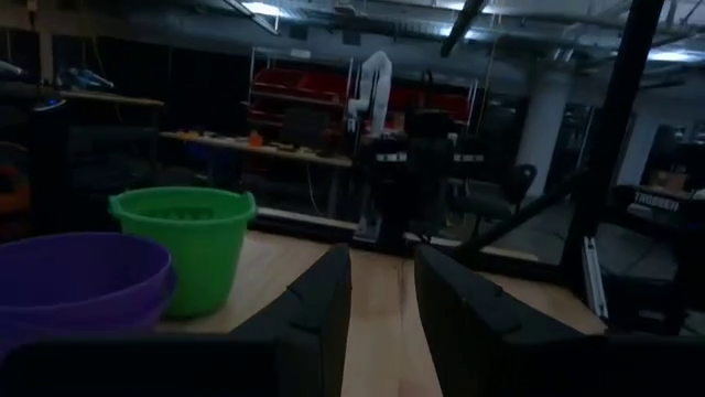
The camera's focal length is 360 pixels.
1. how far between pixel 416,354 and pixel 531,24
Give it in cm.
About 524.9 cm
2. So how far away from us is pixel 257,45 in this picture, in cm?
About 440.4 cm
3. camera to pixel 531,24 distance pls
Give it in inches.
About 178.1 in
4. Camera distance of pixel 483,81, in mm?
About 4663 mm
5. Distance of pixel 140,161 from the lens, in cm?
About 368.8 cm
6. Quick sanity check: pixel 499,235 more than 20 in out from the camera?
Yes
